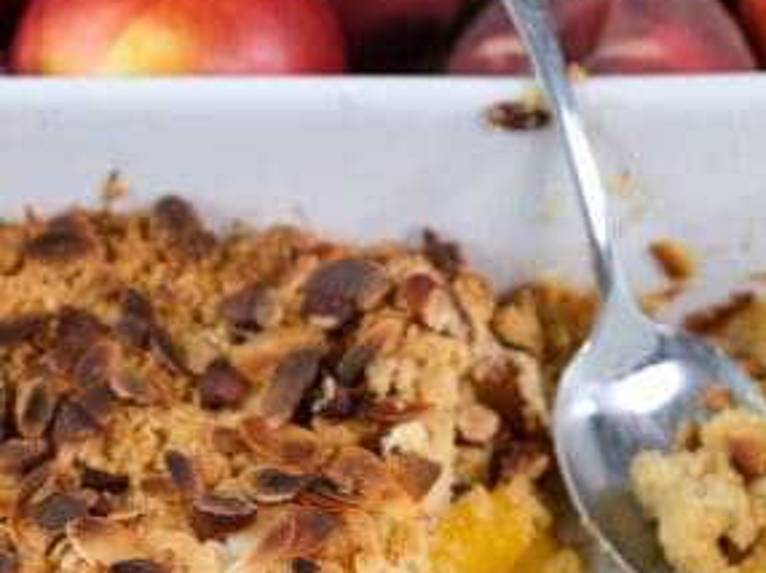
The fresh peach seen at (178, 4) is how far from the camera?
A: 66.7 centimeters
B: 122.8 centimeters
A
